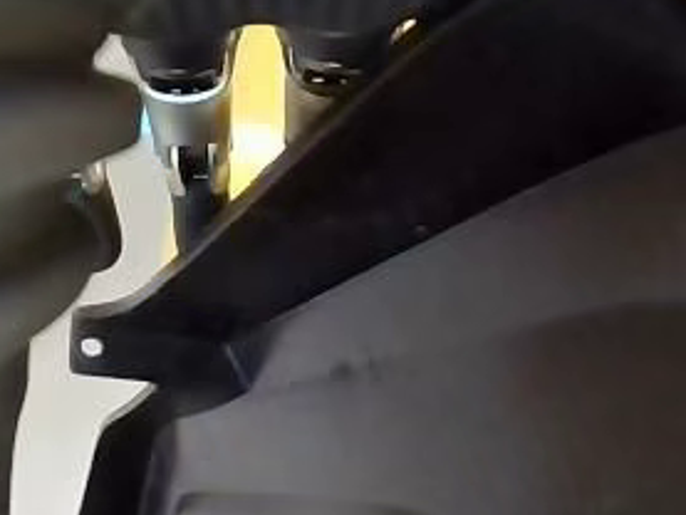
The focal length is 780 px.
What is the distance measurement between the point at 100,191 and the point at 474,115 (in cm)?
5.3

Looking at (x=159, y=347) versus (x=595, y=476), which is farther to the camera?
(x=159, y=347)

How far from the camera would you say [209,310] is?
0.178 m

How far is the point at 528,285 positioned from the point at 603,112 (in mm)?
28

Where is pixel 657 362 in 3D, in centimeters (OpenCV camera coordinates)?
(4.0, 1.4, 10.6)

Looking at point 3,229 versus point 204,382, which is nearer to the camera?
point 3,229

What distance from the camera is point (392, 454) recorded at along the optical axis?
14.2cm

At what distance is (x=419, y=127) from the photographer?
0.390 ft

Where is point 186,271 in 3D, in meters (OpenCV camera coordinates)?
(-0.032, 0.003, 0.160)

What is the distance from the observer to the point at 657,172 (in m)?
0.114

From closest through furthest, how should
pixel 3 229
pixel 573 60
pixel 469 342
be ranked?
pixel 3 229
pixel 573 60
pixel 469 342

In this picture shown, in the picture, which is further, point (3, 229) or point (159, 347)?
point (159, 347)

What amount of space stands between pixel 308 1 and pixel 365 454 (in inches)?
3.62

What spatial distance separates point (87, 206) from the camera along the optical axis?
72mm

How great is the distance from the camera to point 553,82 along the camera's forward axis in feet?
0.355

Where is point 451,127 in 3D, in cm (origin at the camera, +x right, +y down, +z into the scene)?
(1.5, -1.8, 11.9)

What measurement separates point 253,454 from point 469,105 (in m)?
0.102

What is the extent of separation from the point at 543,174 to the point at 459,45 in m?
0.031

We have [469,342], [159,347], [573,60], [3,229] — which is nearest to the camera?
[3,229]

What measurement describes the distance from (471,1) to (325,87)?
0.097 feet

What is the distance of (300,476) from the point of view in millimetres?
163

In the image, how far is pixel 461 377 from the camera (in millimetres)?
133

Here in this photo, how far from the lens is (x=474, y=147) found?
12.3 centimetres
